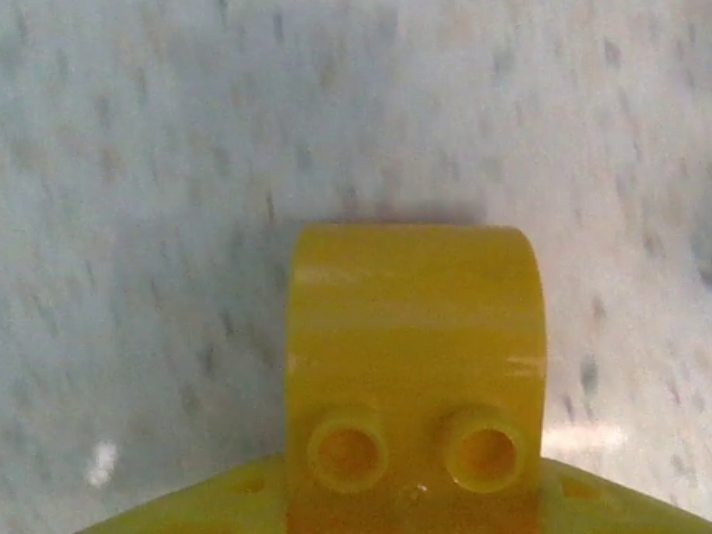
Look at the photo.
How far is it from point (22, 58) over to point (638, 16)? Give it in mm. 86
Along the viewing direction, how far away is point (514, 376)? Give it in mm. 74
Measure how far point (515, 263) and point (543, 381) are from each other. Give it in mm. 15
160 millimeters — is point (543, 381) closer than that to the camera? Yes
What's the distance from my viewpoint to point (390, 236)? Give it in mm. 81
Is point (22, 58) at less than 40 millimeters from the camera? No
